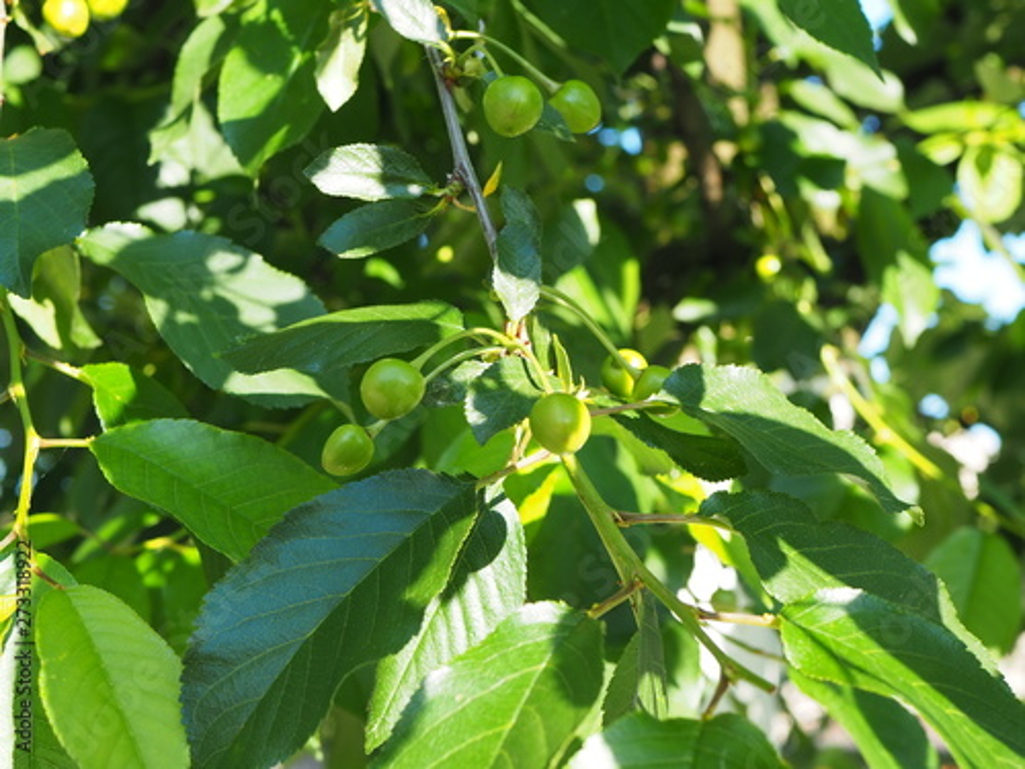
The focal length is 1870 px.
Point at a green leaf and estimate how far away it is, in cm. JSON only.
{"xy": [456, 612], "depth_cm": 35.1}
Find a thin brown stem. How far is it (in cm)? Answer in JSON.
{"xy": [667, 519], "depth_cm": 34.9}
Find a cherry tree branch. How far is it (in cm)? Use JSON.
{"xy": [462, 152], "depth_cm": 39.0}
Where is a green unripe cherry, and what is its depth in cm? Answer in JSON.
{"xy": [392, 388], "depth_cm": 34.6}
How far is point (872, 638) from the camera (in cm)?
32.7
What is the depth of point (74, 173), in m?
0.406
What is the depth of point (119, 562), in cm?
47.2
